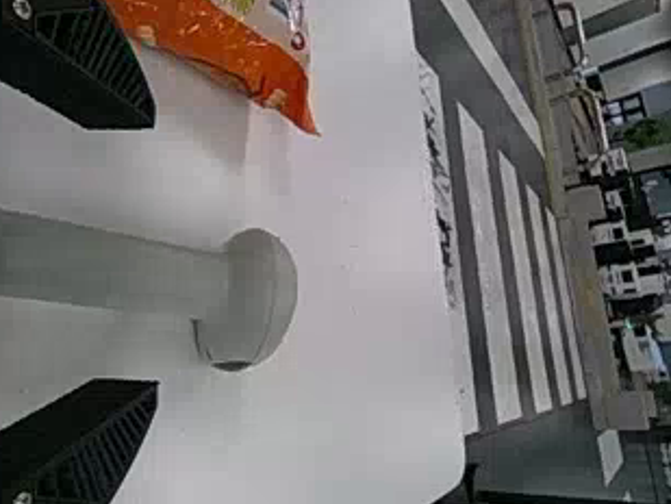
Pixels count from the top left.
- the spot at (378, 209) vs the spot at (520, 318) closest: the spot at (378, 209)
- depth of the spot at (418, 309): 1.6 ft
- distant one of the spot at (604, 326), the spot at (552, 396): the spot at (604, 326)
